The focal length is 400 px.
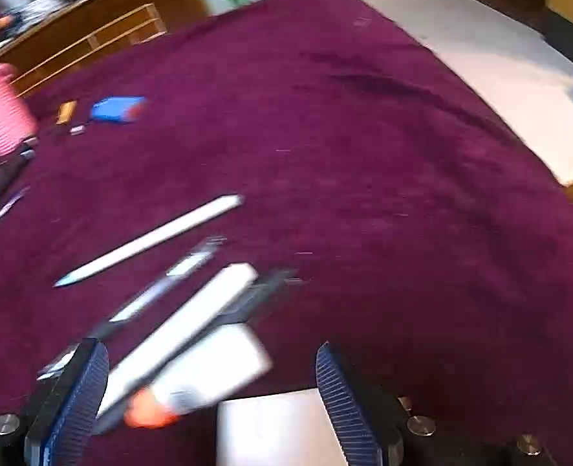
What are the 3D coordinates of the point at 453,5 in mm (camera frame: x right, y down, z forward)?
(1146, -1436, 2107)

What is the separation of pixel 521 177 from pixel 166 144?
0.300 m

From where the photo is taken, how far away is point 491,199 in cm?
21.5

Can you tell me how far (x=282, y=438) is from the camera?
0.459 feet

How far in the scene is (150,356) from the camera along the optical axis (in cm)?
20.1

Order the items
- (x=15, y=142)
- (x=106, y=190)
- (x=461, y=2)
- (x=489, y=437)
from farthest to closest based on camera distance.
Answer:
1. (x=461, y=2)
2. (x=15, y=142)
3. (x=106, y=190)
4. (x=489, y=437)

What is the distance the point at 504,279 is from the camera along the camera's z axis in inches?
7.24

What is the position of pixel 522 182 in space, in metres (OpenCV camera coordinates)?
(0.149, -0.031, 0.215)

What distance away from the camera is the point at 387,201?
0.242 m

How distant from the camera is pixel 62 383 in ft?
0.258

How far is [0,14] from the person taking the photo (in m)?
0.915

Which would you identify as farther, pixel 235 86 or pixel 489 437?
pixel 235 86

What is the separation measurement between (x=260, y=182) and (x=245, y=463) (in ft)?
0.637

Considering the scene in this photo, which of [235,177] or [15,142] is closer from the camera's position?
[235,177]

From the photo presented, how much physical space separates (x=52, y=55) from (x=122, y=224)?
1.054 meters

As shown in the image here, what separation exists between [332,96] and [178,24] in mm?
967

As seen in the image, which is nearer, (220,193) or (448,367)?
(448,367)

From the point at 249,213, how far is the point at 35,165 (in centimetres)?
33.2

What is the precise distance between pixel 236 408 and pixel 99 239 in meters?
0.200

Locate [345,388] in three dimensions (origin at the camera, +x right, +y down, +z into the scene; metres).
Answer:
(0.016, 0.038, 0.092)

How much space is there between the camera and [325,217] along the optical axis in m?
0.247

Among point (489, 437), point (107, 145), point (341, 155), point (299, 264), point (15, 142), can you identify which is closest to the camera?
point (489, 437)

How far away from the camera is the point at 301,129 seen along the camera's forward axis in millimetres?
314
